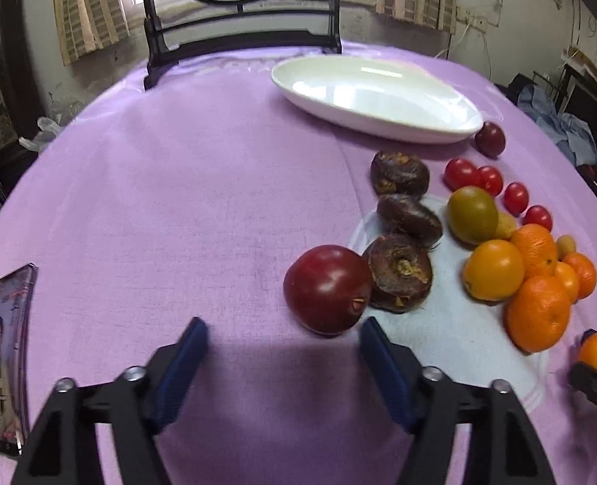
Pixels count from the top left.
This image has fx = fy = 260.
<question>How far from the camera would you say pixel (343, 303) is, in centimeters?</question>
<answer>About 10 cm</answer>
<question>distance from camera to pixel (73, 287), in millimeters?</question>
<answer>About 128 mm</answer>
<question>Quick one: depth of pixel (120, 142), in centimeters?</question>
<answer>About 23 cm</answer>
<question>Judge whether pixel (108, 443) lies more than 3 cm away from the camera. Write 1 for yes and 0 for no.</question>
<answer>1</answer>
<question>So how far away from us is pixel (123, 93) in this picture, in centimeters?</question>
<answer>About 34 cm</answer>
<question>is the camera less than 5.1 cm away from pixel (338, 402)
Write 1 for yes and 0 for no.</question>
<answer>0</answer>
